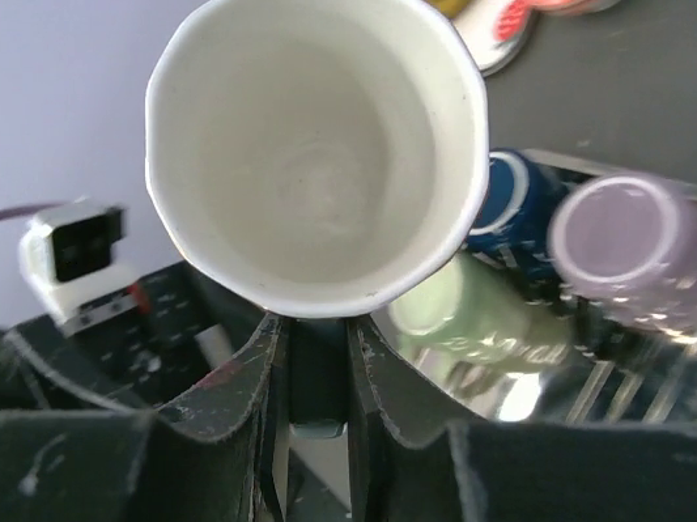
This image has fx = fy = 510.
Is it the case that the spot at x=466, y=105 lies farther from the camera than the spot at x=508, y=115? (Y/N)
N.

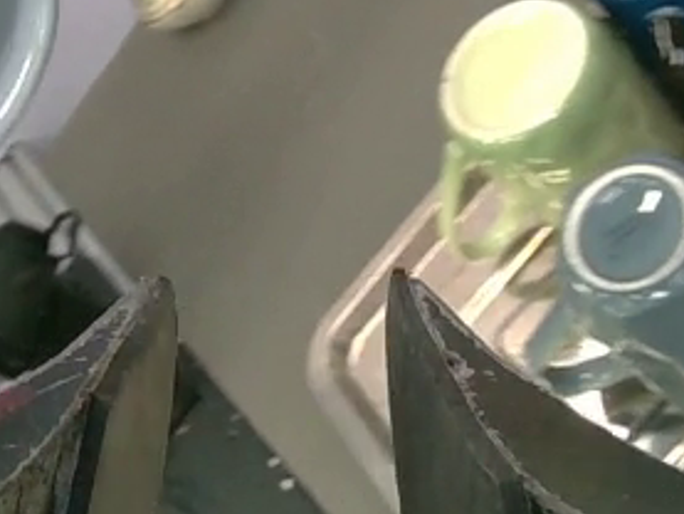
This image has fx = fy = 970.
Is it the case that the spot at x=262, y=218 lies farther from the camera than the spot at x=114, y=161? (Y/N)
N.

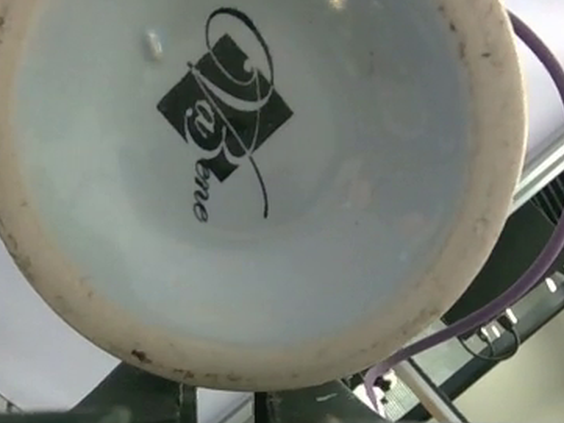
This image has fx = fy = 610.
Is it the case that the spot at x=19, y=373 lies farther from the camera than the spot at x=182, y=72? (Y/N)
Y.

